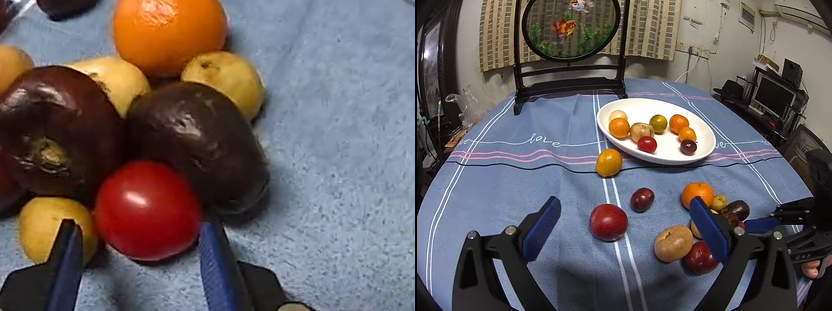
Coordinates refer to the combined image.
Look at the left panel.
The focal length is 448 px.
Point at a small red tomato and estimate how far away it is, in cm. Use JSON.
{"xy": [148, 212], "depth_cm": 12.3}
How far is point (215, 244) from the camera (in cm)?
10.5
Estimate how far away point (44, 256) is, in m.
0.131
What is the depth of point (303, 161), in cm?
14.1
